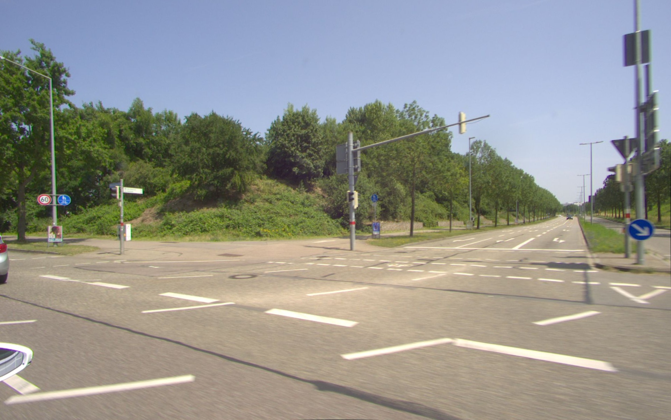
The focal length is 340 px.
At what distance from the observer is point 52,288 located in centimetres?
795

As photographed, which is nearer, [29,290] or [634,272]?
[29,290]

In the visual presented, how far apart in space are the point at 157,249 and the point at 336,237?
13668mm

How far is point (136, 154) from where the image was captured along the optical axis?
131ft

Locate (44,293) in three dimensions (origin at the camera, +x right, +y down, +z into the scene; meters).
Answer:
(-6.19, 1.58, 7.28)

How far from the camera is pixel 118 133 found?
3704cm

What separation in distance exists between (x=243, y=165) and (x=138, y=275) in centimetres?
2137

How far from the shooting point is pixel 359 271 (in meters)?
10.2

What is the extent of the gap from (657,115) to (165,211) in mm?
31909

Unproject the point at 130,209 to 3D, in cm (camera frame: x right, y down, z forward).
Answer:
(-1926, -61, 3214)

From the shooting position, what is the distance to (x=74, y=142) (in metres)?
23.1

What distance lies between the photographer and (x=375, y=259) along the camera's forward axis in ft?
44.7

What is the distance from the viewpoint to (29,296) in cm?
694

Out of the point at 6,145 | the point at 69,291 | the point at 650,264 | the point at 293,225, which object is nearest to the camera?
the point at 69,291

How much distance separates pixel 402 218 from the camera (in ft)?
153

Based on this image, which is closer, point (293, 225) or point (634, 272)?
point (634, 272)

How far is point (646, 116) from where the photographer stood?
32.9ft

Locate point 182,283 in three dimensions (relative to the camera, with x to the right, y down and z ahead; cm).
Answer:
(-376, 157, 843)

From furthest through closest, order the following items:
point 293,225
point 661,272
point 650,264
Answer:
point 293,225, point 650,264, point 661,272

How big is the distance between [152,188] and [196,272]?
30529mm

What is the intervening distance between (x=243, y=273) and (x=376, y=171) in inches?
691

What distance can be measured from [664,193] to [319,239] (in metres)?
57.2
